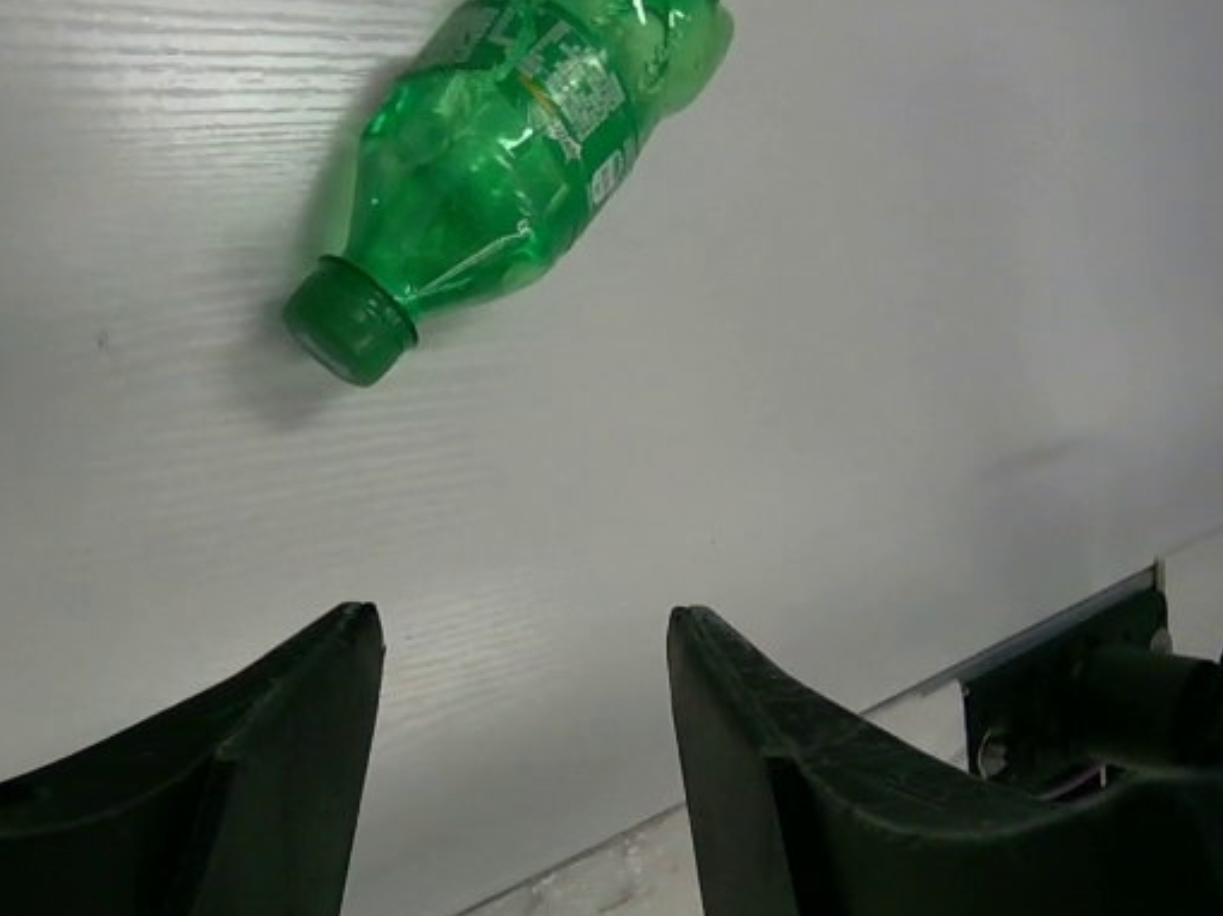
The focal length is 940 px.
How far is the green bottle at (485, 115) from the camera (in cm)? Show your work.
Physical size ≈ 5.9 cm
Opposite edges: (418, 59), (599, 209)
Size in the image = sqrt((599 - 418)^2 + (209 - 59)^2) = 235 px
Depth = focal length * physical size / size in the image = 940 * 5.9 / 235 = 23.6 cm
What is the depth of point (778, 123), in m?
0.355
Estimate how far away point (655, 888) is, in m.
0.347
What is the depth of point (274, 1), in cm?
24.6
